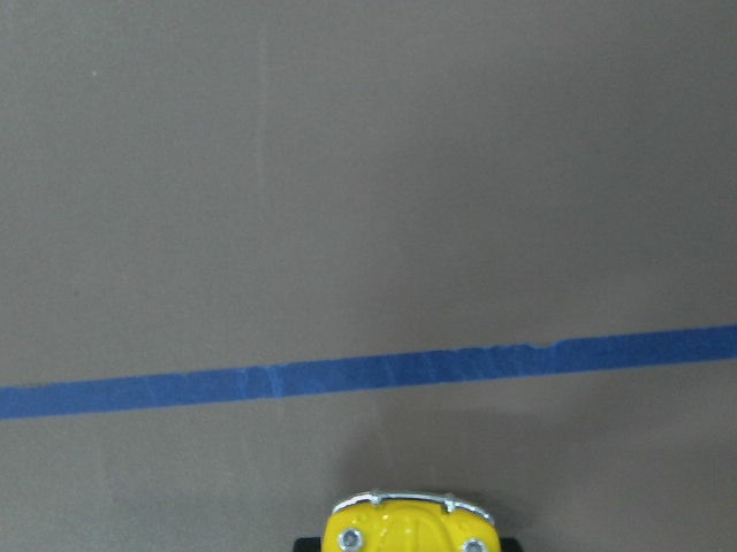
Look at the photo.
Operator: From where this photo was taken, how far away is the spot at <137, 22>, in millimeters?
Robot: 145 millimeters or so.
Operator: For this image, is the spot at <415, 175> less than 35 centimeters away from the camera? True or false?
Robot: True
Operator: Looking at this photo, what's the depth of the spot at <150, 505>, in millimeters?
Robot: 162 millimeters from the camera.
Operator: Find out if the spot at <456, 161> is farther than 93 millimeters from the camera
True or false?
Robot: True
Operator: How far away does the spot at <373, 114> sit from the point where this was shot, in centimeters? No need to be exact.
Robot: I'd estimate 15 centimeters.
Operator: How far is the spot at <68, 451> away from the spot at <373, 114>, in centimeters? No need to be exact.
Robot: About 13 centimeters, straight-line.
